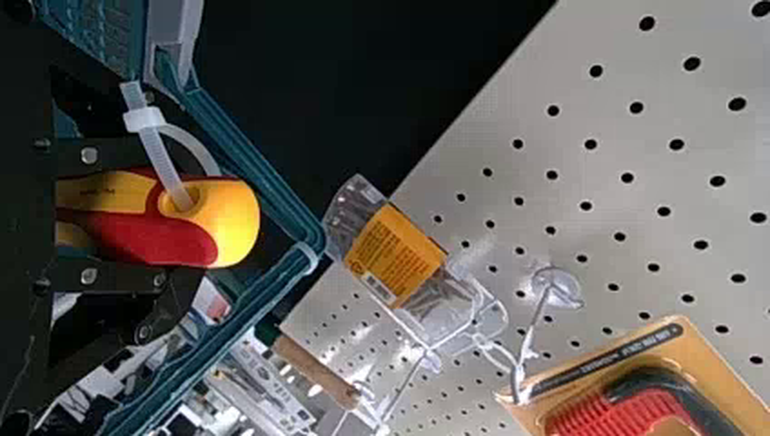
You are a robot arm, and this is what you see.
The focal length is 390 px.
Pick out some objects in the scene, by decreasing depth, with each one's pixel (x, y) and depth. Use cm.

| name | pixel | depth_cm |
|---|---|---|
| metal pegboard hook | [552, 286] | 28.2 |
| clear plastic package | [405, 271] | 21.2 |
| clear plastic package | [663, 378] | 19.9 |

